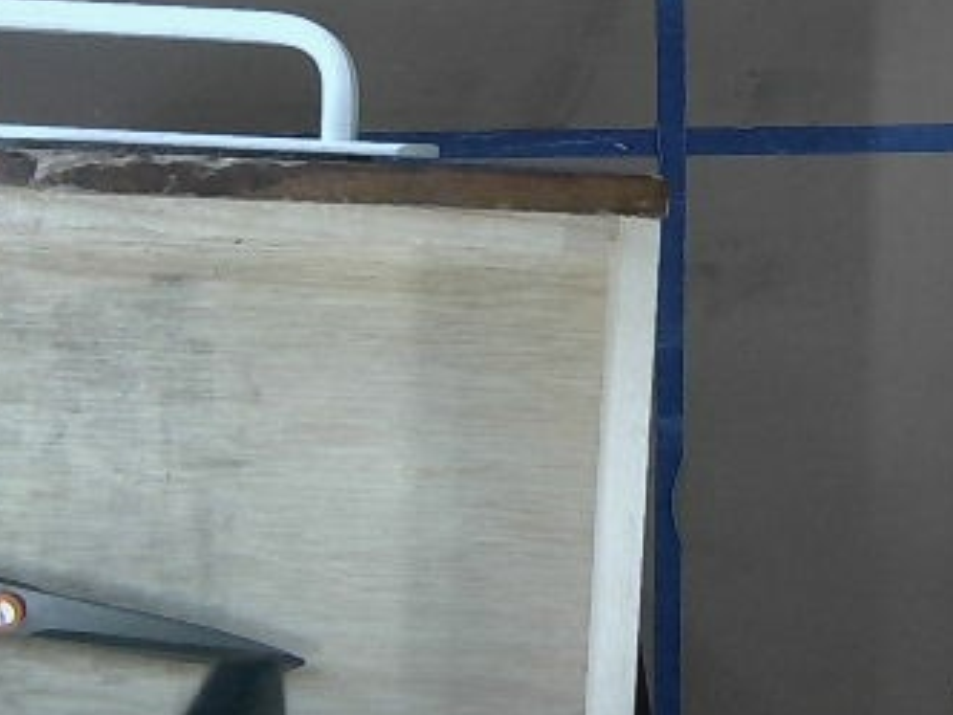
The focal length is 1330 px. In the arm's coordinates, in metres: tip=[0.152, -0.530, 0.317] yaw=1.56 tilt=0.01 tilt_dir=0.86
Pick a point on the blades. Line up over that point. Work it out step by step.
Blades: pixel (87, 618)
Going straight down, the gripper lands at: (627, 358)
Gap right in the image ≈ -0.145 m
Gap up in the image ≈ -0.074 m
Image right, in the arm's axes = (cos(yaw), sin(yaw)) = (cos(1.56), sin(1.56)) = (0.011, 1.000)
Image up, in the arm's axes = (-sin(yaw), cos(yaw)) = (-1.000, 0.011)
Move = gap right × image right + gap up × image up = -0.145 × (0.011, 1.000) + (-0.074) × (-1.000, 0.011) = (0.072, -0.146) m
Goal = tip + move = (0.152, -0.530) + (0.072, -0.146) = (0.224, -0.676) m
Length of the move = √(0.072² + (-0.146)²) = 0.163 m
Lined up to begin with (within 0.02 m)? 0.163 ≥ 0.02, so no
